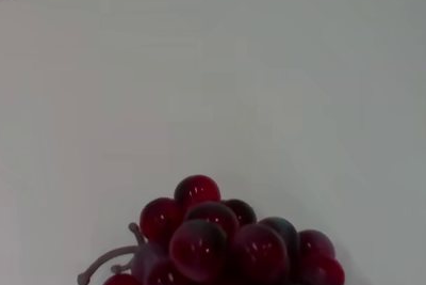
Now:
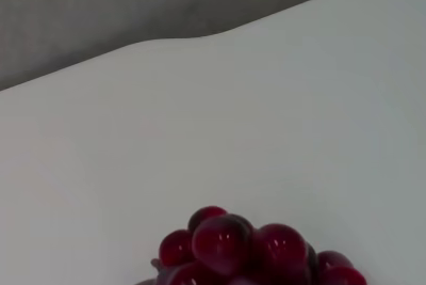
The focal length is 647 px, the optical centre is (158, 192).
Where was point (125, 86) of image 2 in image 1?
[96, 18]
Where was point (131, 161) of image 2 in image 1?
[104, 106]
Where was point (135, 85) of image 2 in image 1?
[108, 18]
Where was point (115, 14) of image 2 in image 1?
out of view
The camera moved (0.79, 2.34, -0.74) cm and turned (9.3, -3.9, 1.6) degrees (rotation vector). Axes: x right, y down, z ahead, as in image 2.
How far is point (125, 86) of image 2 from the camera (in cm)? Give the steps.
Match in image 1: (96, 18)
Lens distortion: small
Without the rotation = (96, 18) rotated by (-9.3, 3.9, -1.6) degrees = (138, 128)
Shift in y = 128 - 86 = 42 px
Pixels from centre = 128 - 192 = -64 px
Depth = (focal length * move down - pixels from centre * move ahead) / shift = (647 * 2.34 - (-64) * (-0.74)) / 42 = (1513.98 - 47.36) / 42 = 1466.62 / 42 = 34.9 cm
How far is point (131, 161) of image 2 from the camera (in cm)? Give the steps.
Match in image 1: (104, 106)
Lens distortion: small
Without the rotation = (104, 106) rotated by (-9.3, 3.9, -1.6) degrees = (148, 213)
Shift in y = 213 - 161 = 52 px
Pixels from centre = 213 - 192 = 21 px
Depth = (focal length * move down - pixels from centre * move ahead) / shift = (647 * 2.34 - 21 * (-0.74)) / 52 = (1513.98 - (-15.54)) / 52 = 1529.52 / 52 = 29.4 cm
